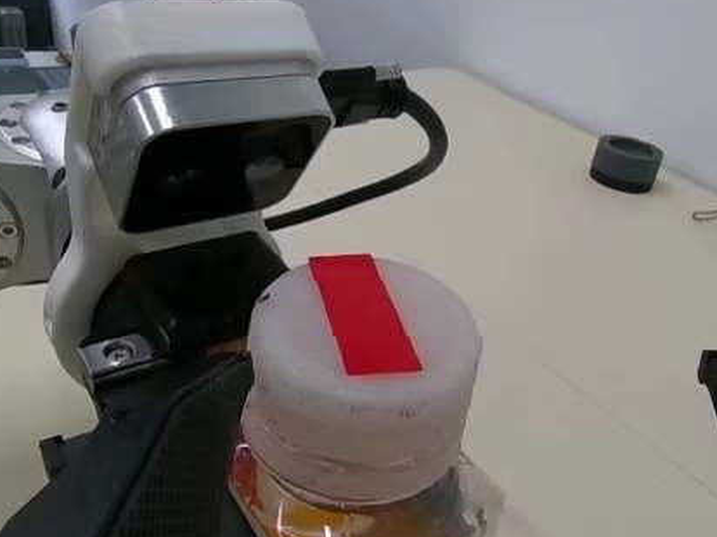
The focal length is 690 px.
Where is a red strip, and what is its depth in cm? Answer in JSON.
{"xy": [376, 347], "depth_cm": 11.6}
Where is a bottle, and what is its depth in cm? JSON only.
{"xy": [361, 494], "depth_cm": 11.8}
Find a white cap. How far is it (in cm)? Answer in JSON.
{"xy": [345, 437], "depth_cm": 11.0}
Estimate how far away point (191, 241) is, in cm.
16.8
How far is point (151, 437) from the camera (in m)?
0.071
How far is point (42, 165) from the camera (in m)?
0.201
